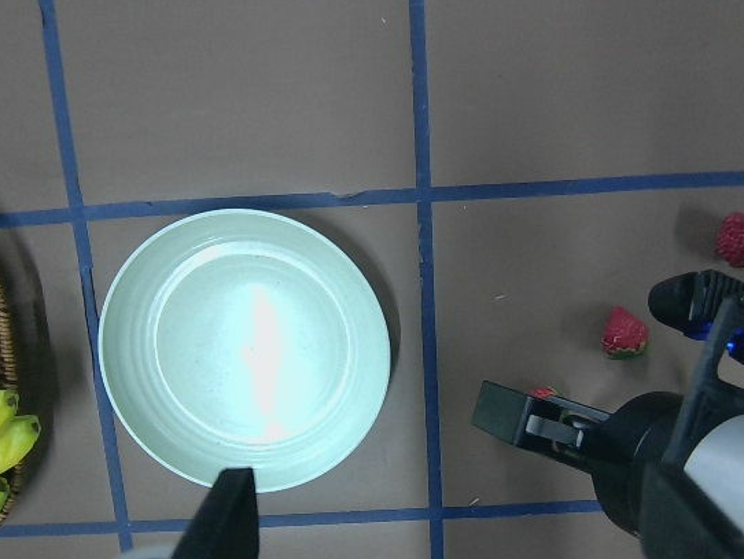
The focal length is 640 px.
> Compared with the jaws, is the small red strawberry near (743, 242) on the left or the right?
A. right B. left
A.
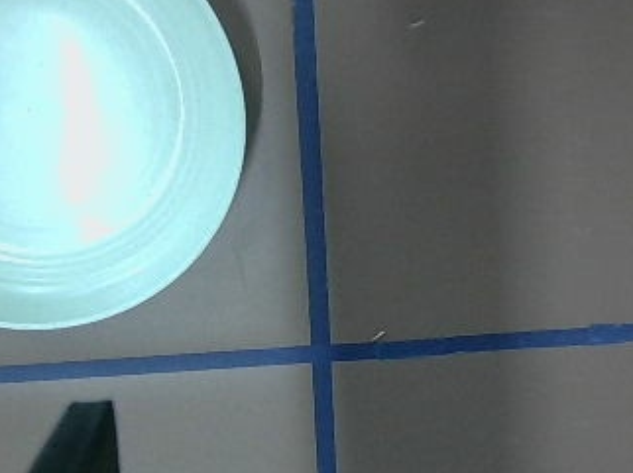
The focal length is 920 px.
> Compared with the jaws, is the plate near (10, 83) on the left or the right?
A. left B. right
A.
